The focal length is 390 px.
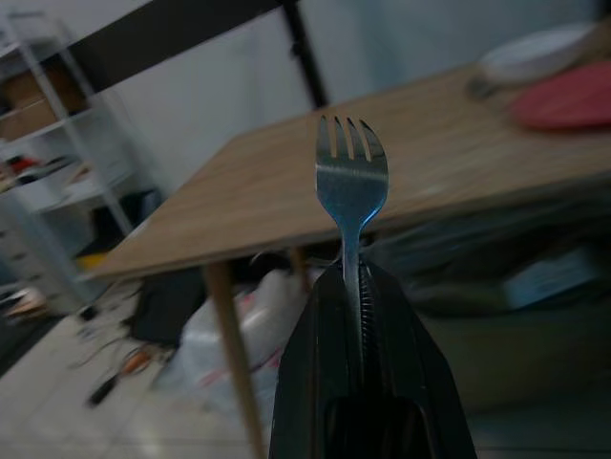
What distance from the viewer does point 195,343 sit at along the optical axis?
1.026 m

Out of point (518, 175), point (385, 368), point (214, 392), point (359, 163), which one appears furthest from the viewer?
point (214, 392)

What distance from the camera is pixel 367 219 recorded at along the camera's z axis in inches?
4.54

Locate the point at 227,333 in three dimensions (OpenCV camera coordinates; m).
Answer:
(-0.138, 0.191, 0.683)

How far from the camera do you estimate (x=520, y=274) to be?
0.611 meters

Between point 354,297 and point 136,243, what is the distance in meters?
0.603

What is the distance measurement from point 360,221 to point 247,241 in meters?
0.368

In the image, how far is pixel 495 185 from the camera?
0.394 meters

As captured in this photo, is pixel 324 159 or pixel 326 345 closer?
pixel 326 345

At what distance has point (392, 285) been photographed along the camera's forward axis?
0.093 metres

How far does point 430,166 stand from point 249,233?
0.238 meters

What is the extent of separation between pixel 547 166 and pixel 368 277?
38.1 centimetres

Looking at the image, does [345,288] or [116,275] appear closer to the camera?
[345,288]

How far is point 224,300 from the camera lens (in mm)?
666

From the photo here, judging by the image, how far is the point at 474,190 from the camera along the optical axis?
15.76 inches

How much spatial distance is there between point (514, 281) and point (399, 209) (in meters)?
0.321

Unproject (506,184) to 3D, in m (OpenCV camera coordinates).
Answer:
(0.203, -0.041, 0.391)

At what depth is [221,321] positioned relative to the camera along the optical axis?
675 mm

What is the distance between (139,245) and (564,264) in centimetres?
65.8

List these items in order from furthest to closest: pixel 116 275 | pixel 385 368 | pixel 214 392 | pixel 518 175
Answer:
pixel 214 392, pixel 116 275, pixel 518 175, pixel 385 368

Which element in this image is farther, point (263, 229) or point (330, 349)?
point (263, 229)

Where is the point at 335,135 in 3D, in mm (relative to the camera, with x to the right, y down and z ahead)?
(10, -31, 134)

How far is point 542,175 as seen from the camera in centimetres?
38.1
